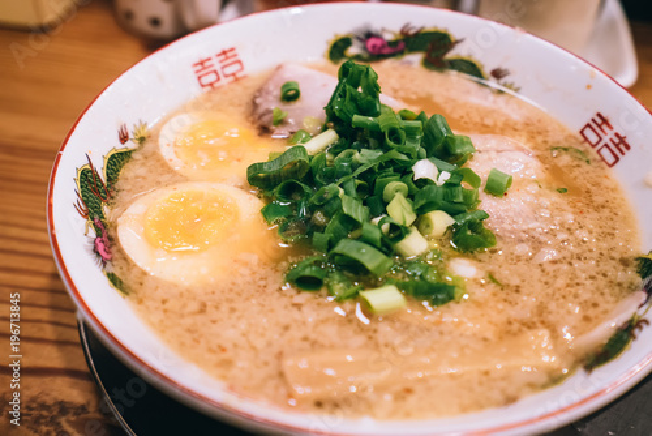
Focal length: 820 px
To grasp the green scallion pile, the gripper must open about 74 mm.
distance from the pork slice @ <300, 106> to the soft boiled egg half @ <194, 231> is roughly 78 mm
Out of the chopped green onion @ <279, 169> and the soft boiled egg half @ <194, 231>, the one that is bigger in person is the soft boiled egg half.
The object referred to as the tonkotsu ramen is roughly 173 mm long.
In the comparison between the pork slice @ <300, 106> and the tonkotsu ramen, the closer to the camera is the tonkotsu ramen.
